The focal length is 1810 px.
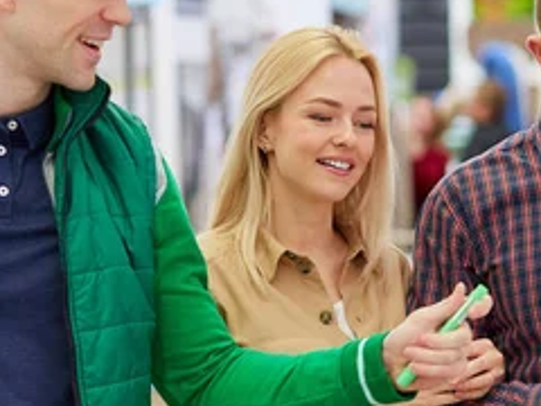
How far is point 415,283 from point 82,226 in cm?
48

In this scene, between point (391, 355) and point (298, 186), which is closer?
point (391, 355)

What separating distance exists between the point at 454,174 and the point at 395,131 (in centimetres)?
1084

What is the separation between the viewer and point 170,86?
738cm

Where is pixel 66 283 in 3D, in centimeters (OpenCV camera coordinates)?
(-27, 10, 239)

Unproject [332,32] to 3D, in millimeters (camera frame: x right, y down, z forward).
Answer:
(96, -265, 2812)

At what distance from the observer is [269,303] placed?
108 inches

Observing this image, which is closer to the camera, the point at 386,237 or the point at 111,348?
the point at 111,348

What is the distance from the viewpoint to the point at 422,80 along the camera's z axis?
69.9ft

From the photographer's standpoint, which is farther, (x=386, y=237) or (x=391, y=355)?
(x=386, y=237)

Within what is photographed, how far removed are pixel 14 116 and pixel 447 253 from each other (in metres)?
0.62

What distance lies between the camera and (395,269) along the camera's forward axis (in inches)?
113

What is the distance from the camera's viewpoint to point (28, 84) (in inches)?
95.5

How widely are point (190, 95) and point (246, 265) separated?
5.01m

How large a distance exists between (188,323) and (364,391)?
28cm

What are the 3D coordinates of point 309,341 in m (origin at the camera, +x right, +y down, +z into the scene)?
(0.06, 0.21, 2.72)

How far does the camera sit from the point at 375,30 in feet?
41.0

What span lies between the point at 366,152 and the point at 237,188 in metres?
0.24

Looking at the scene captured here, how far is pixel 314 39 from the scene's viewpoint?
2.79 meters

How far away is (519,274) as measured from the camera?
2439mm

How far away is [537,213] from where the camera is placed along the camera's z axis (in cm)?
245
